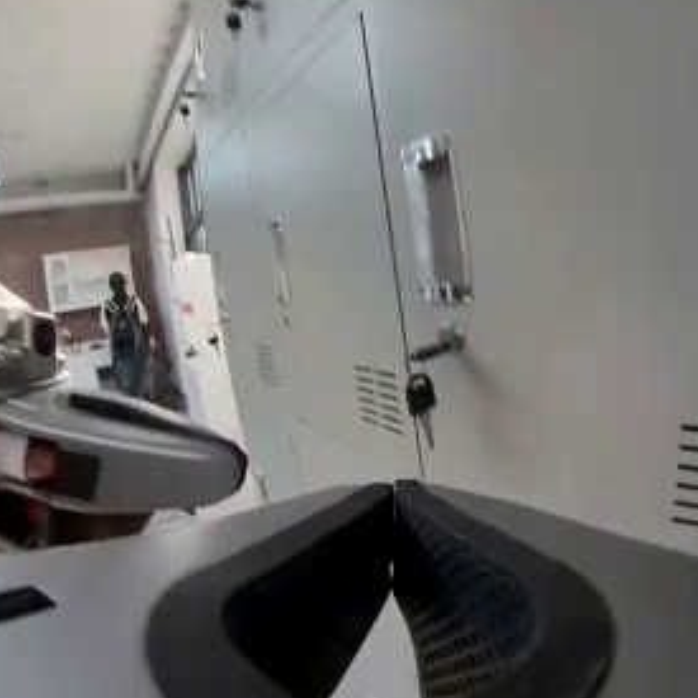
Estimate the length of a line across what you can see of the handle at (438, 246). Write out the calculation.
Actual size ≈ 11.9 cm
Edges: (425, 137), (446, 306)
Size in the image = √((446 − 425)² + (306 − 137)²) = 170 px
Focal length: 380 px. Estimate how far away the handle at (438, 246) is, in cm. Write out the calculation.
Distance = focal length × actual size ÷ size in the image = 380 × 11.9 ÷ 170 = 26.6 cm
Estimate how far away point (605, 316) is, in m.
0.185
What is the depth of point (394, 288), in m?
0.315
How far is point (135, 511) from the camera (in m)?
0.123
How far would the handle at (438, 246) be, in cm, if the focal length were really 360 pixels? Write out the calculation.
Distance = focal length × actual size ÷ size in the image = 360 × 11.9 ÷ 170 = 25.2 cm
